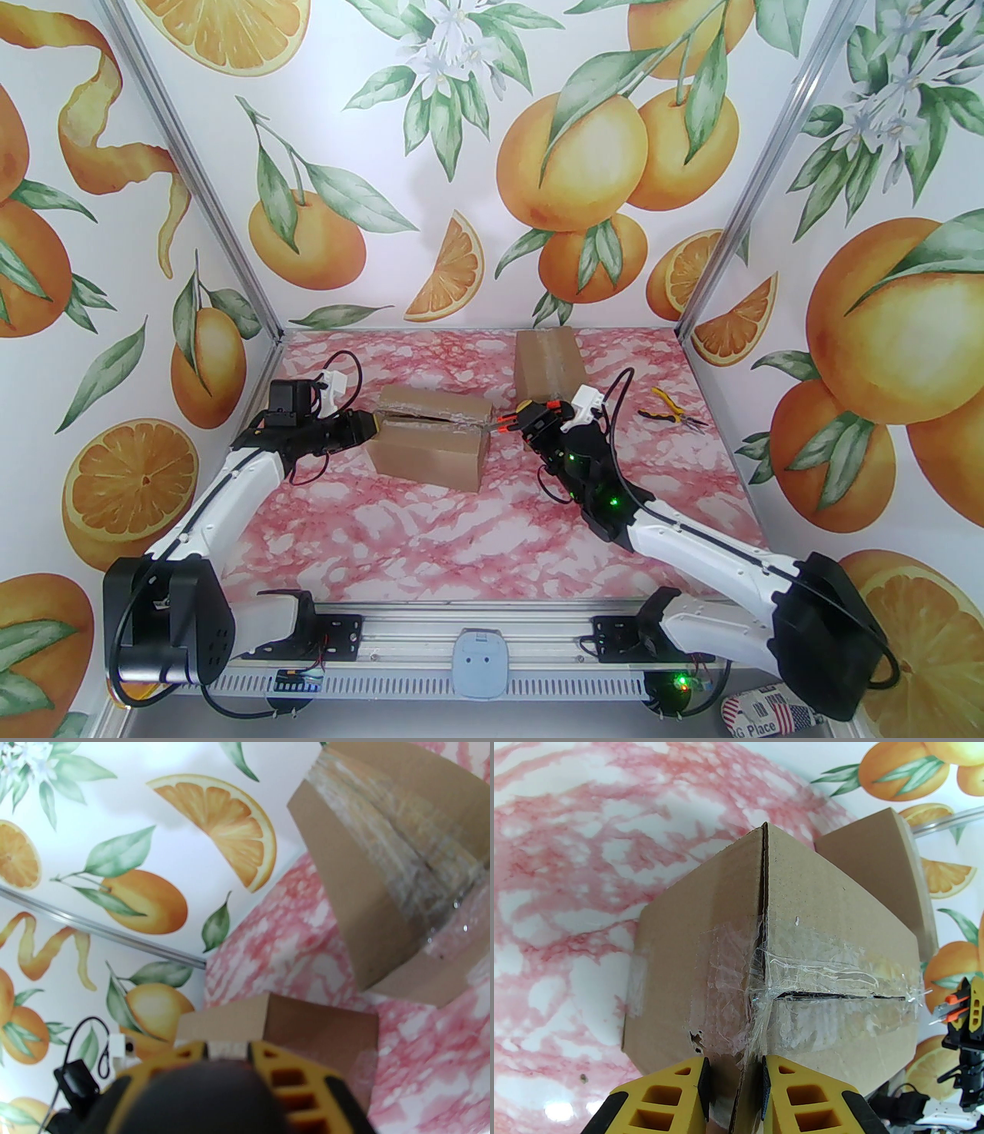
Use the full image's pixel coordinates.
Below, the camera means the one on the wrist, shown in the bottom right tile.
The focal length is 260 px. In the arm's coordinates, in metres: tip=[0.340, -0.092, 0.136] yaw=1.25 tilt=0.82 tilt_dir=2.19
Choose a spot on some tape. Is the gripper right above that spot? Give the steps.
Tape: pixel (838, 975)
Going straight down, the gripper lands at: (719, 1058)
Offset right in the picture ≈ 0.056 m
Offset up in the picture ≈ 0.031 m
Picture right, in the arm's axes = (cos(yaw), sin(yaw)) = (cos(1.25), sin(1.25)) = (0.315, 0.949)
Picture up, in the arm's axes = (-sin(yaw), cos(yaw)) = (-0.949, 0.315)
Move = offset right × picture right + offset up × picture up = 0.056 × (0.315, 0.949) + 0.031 × (-0.949, 0.315) = (-0.012, 0.063) m
New position = tip + move = (0.340, -0.092) + (-0.012, 0.063) = (0.328, -0.029) m
Length of the move = √((-0.012)² + 0.063²) = 0.064 m
Lined up (within 0.02 m)? 0.064 ≥ 0.02, so no
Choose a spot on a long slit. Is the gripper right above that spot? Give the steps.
Long slit: pixel (838, 995)
Going straight down, the gripper lands at: (719, 1058)
Offset right in the picture ≈ 0.058 m
Offset up in the picture ≈ 0.021 m
Picture right, in the arm's axes = (cos(yaw), sin(yaw)) = (cos(1.25), sin(1.25)) = (0.315, 0.949)
Picture up, in the arm's axes = (-sin(yaw), cos(yaw)) = (-0.949, 0.315)
Move = offset right × picture right + offset up × picture up = 0.058 × (0.315, 0.949) + 0.021 × (-0.949, 0.315) = (-0.002, 0.062) m
New position = tip + move = (0.340, -0.092) + (-0.002, 0.062) = (0.338, -0.030) m
Length of the move = √((-0.002)² + 0.062²) = 0.062 m
Lined up (within 0.02 m)? 0.062 ≥ 0.02, so no
